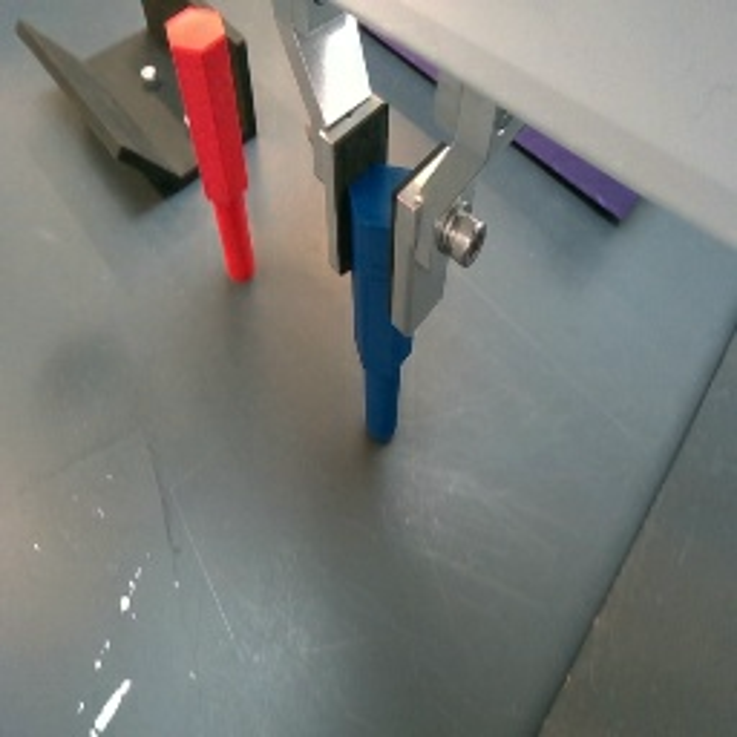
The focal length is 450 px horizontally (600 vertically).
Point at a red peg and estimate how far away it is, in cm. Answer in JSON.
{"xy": [197, 41], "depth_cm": 16.1}
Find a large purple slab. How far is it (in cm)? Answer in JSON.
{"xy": [611, 197], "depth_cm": 26.7}
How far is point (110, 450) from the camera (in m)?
0.20
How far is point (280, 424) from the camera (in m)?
0.21
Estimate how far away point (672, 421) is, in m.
0.22
